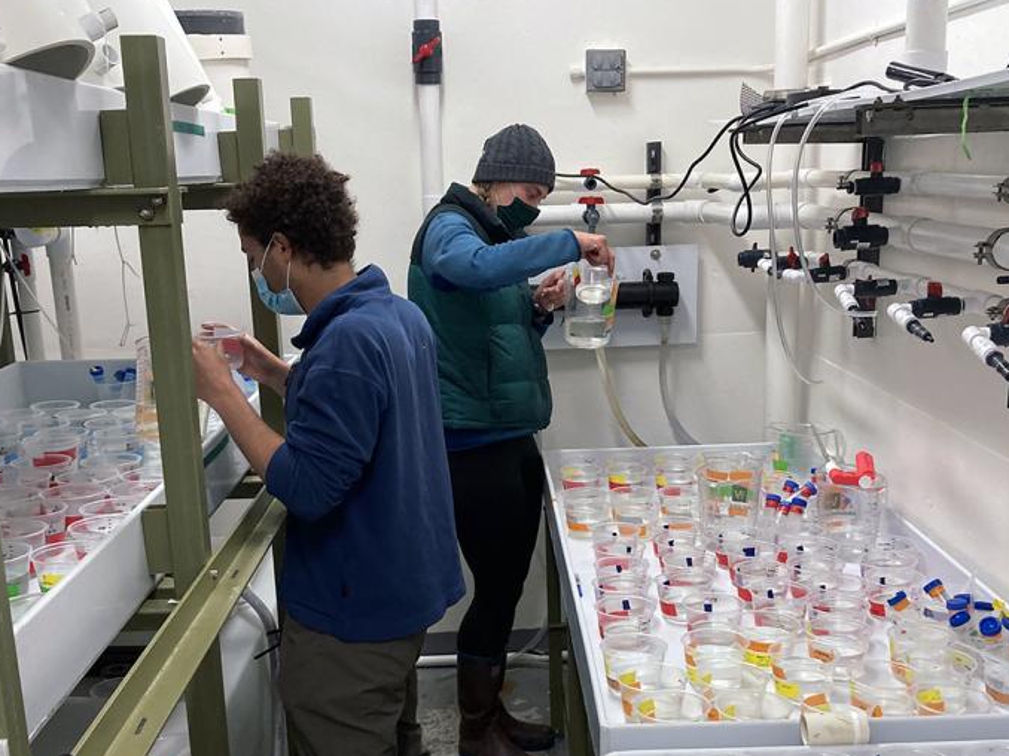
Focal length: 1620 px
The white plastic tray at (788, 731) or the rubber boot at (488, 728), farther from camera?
Farther: the rubber boot

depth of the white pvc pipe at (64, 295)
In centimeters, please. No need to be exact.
419 cm or so.

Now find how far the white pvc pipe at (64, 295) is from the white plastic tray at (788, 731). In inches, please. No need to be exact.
That's roughly 102 in.

